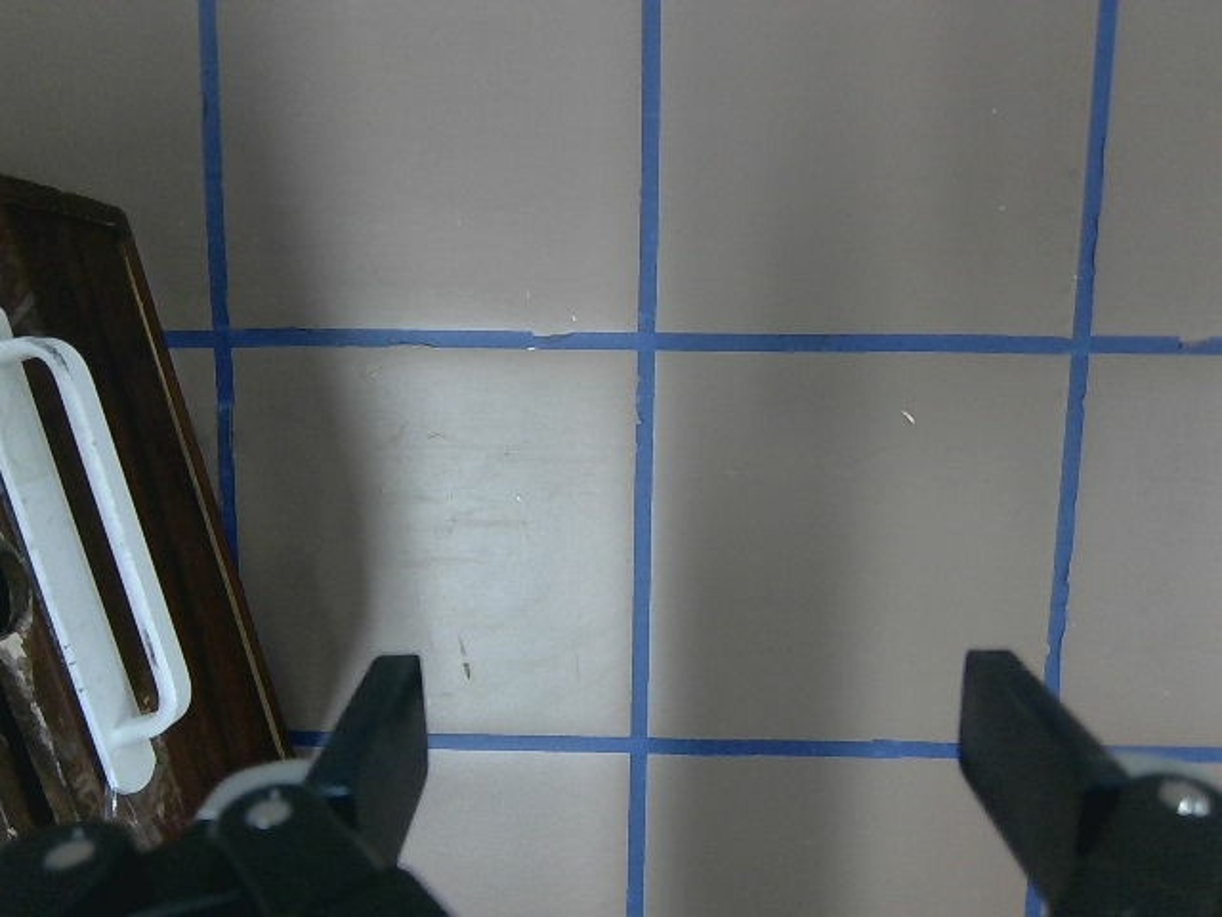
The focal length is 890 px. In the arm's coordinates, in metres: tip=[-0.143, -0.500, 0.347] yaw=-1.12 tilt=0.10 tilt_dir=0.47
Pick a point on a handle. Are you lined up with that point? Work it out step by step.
Handle: pixel (121, 730)
Where the gripper would land: (663, 460)
Offset right in the picture ≈ -0.213 m
Offset up in the picture ≈ -0.085 m
Picture right, in the arm's axes = (cos(yaw), sin(yaw)) = (cos(-1.12), sin(-1.12)) = (0.436, -0.900)
Picture up, in the arm's axes = (-sin(yaw), cos(yaw)) = (0.900, 0.436)
Move = offset right × picture right + offset up × picture up = -0.213 × (0.436, -0.900) + (-0.085) × (0.900, 0.436) = (-0.169, 0.155) m
Goal = tip + move = (-0.143, -0.500) + (-0.169, 0.155) = (-0.312, -0.345) m
Distance to move = √((-0.169)² + 0.155²) = 0.229 m
Lined up (within 0.02 m)? 0.229 ≥ 0.02, so no
